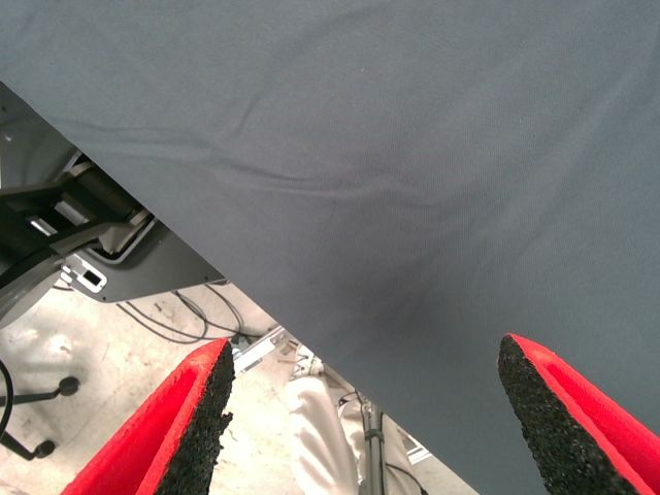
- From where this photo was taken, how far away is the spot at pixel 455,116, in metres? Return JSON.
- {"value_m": 0.225}
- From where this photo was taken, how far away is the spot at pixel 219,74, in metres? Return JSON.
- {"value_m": 0.222}
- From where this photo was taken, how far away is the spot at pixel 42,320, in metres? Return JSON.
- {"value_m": 1.444}
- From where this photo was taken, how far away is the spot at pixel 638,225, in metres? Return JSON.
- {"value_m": 0.246}
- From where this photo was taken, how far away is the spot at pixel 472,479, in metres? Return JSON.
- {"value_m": 0.339}
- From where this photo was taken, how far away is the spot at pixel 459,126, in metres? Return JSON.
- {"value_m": 0.228}
